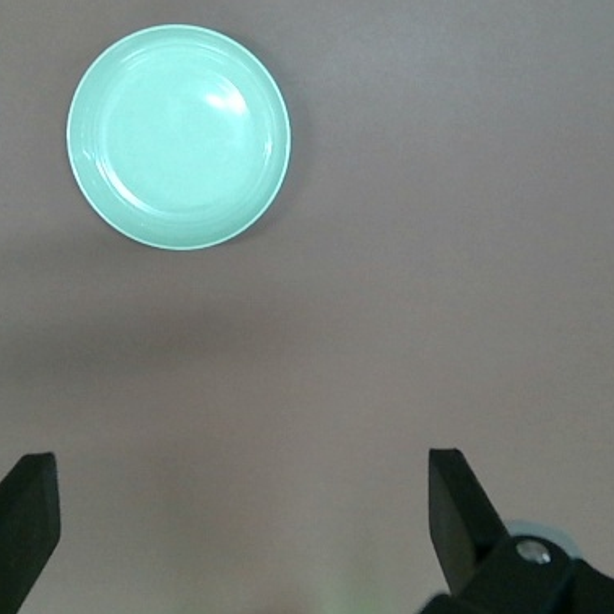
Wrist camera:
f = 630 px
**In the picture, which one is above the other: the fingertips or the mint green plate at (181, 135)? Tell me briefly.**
The mint green plate at (181, 135) appears above the fingertips in the picture.

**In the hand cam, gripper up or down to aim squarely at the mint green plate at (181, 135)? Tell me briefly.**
The gripper should go up.

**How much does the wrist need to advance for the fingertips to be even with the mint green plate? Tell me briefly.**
43.0 cm along the approach axis.

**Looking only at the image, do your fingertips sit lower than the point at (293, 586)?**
No.

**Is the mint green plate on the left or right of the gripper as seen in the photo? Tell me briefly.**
Left for the mint green plate.

